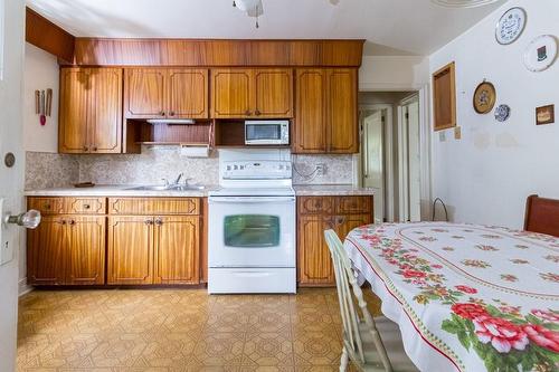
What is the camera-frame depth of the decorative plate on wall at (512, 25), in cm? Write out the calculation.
Edges: (520, 7), (501, 45)
True size parallel to the image plane ≈ 31.0 cm
Apparent size = √((520 - 501)² + (45 - 7)²) = 42 px
Focal length ≈ 290 px
Depth = focal length × true size / apparent size = 290 × 31.0 / 42 = 214.0 cm
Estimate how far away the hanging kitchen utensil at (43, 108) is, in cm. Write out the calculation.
Edges: (43, 90), (42, 126)
True size parallel to the image plane ≈ 32.7 cm
Apparent size = √((43 - 42)² + (126 - 90)²) = 36 px
Depth = focal length × true size / apparent size = 290 × 32.7 / 36 = 263.4 cm
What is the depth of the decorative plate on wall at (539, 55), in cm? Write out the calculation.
Edges: (541, 35), (541, 71)
True size parallel to the image plane ≈ 23.9 cm
Apparent size = 71 - 35 = 36 px
Depth = focal length × true size / apparent size = 290 × 23.9 / 36 = 192.5 cm
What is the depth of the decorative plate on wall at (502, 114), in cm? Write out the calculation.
Edges: (502, 104), (502, 122)
True size parallel to the image plane ≈ 13.7 cm
Apparent size = 122 - 104 = 18 px
Depth = focal length × true size / apparent size = 290 × 13.7 / 18 = 220.7 cm
